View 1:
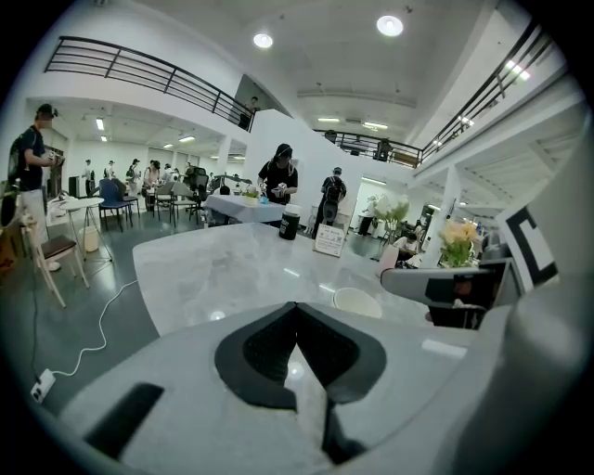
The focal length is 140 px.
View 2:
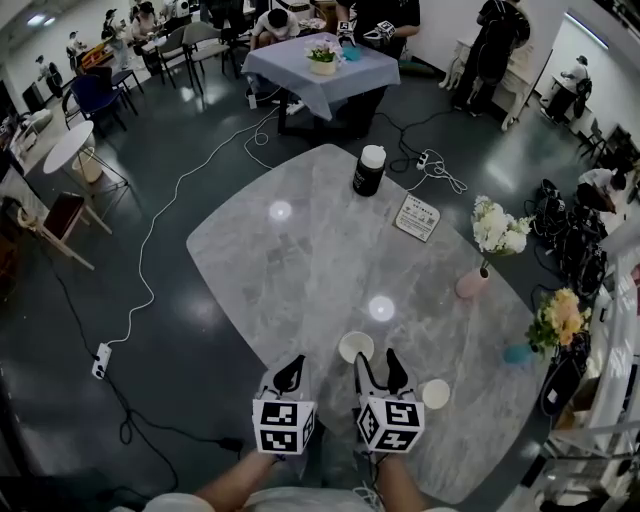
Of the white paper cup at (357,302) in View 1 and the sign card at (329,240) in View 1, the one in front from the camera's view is the white paper cup.
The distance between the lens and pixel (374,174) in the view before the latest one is 4222 mm.
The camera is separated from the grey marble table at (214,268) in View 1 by 315 mm.
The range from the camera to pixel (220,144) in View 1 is 3633 mm.
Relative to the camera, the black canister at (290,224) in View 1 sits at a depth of 623 mm.
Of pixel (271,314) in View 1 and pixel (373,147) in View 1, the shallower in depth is pixel (271,314) in View 1.
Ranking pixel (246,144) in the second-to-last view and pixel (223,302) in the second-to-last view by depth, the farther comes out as pixel (246,144) in the second-to-last view.
